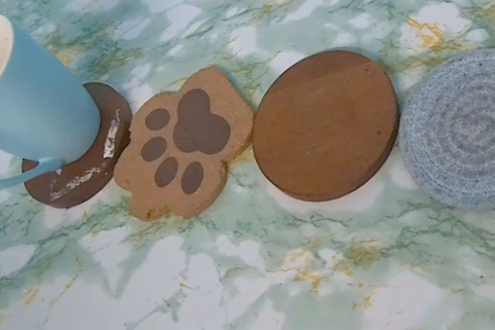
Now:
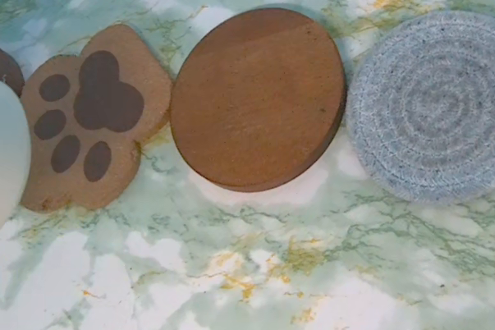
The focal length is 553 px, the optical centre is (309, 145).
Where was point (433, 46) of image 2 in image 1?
[473, 78]
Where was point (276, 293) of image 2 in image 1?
[340, 284]
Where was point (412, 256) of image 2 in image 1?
[455, 252]
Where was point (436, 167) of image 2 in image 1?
[475, 178]
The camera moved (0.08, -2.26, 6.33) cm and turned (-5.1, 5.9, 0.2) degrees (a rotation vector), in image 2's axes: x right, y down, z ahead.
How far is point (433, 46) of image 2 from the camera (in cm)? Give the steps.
Same point in image 1: (473, 78)
Lens distortion: small, but non-square pixels can throw off triangulation
Depth ≈ 31.3 cm
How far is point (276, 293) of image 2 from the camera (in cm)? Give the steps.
Same point in image 1: (340, 284)
Lens distortion: small, but non-square pixels can throw off triangulation
Depth ≈ 29.5 cm
